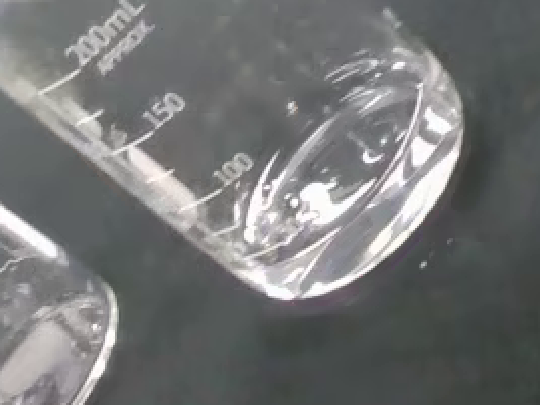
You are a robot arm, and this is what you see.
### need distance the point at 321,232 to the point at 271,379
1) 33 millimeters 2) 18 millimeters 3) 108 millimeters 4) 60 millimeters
1

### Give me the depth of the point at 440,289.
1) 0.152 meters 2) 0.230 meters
2

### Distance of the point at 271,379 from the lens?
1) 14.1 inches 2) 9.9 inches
2

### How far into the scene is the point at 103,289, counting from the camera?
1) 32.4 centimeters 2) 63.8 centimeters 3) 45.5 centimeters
1

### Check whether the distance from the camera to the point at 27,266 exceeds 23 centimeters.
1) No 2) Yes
2

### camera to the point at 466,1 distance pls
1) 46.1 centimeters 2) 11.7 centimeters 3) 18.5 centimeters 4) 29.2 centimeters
4

